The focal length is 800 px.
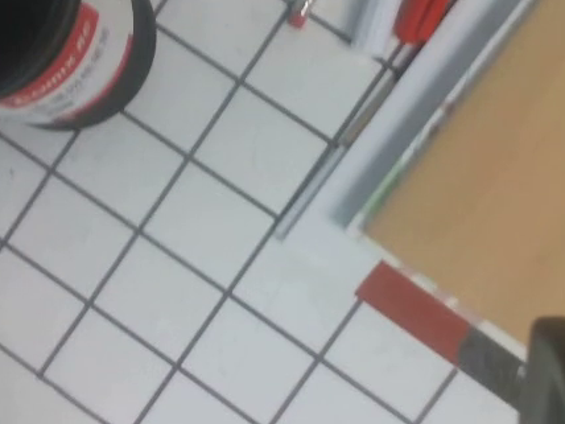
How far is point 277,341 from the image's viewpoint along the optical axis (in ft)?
1.11

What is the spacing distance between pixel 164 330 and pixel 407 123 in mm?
137

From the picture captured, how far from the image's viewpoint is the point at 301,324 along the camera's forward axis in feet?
1.11

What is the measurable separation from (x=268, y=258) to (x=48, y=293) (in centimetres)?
10.1

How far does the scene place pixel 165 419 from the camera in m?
0.35

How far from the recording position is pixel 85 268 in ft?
1.16

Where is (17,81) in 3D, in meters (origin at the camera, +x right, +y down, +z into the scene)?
(-0.085, -0.042, 0.258)

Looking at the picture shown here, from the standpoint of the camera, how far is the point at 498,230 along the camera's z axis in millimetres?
322

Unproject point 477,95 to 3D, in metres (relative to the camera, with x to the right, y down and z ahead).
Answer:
(0.079, -0.047, 0.325)

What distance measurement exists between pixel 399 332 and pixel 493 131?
91 mm

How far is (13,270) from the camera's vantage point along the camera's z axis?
359mm

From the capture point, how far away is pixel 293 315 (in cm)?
33.9

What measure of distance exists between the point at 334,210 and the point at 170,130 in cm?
8.0

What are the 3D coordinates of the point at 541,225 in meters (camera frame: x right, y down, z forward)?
(0.103, 0.005, 0.319)

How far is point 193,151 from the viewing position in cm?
34.7

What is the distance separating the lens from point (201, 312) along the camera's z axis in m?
0.34

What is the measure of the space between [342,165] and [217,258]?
6.7 cm

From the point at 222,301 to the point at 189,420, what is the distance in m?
0.05
